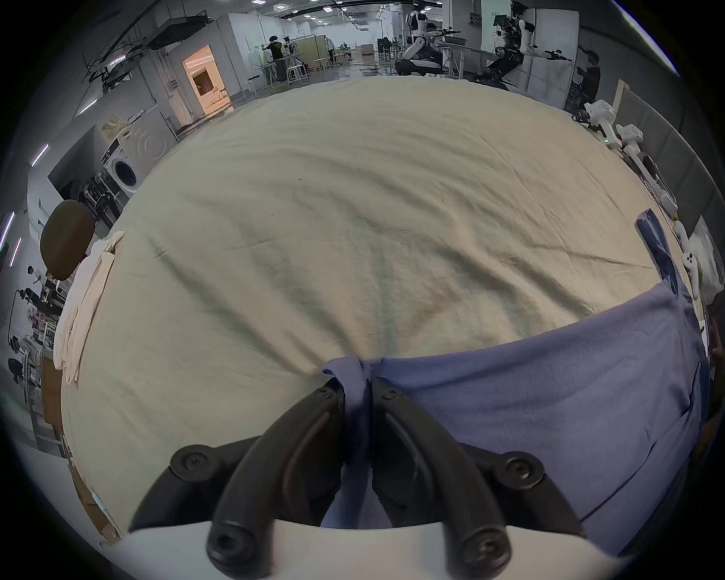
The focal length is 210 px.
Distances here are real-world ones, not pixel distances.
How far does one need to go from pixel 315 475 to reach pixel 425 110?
407 mm

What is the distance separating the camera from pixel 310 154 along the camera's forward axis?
19.4 centimetres

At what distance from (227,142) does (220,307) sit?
370 mm

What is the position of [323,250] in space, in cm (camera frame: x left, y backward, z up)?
(2.5, -13.1, 2.5)

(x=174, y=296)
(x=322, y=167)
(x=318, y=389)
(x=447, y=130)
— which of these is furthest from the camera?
(x=447, y=130)

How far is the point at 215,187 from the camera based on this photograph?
7.76 inches

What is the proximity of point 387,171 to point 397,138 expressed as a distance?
0.076 meters

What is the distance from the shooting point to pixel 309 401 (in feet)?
0.266

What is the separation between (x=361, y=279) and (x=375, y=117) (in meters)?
0.263

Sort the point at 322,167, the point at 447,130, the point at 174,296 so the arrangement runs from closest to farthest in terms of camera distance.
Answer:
the point at 174,296 < the point at 322,167 < the point at 447,130

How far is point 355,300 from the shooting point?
114mm

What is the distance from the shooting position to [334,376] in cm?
9.9

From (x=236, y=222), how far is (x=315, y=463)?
17.9 cm

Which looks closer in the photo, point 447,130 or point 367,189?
point 367,189

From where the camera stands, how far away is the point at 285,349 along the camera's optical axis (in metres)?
0.106

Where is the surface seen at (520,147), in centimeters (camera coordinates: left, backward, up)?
(-20.6, -18.6, 18.8)

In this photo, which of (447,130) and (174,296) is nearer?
(174,296)

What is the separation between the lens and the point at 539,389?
87 mm

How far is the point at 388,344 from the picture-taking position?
102 mm

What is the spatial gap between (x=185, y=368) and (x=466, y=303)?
7.09 inches

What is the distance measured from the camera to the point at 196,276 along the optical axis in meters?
0.137

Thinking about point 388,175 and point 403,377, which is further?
point 388,175

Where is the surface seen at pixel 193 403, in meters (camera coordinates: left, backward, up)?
(0.107, -0.094, -0.071)
